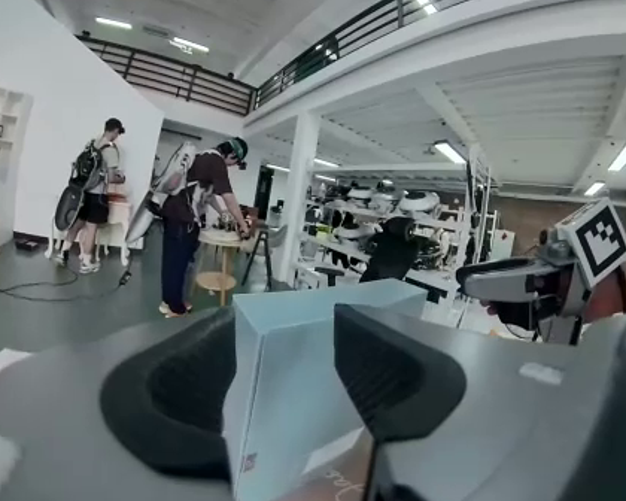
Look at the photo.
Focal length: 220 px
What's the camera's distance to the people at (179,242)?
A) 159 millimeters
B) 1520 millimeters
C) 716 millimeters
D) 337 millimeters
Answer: B) 1520 millimeters
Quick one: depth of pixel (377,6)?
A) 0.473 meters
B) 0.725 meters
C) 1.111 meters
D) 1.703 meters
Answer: D) 1.703 meters
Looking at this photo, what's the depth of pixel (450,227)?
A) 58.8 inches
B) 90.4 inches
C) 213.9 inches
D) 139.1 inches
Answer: A) 58.8 inches
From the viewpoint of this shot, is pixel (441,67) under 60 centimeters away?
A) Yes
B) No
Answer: B) No
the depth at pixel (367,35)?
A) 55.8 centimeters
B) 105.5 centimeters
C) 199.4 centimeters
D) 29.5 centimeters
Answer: C) 199.4 centimeters
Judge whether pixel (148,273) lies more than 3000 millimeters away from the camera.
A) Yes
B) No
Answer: B) No
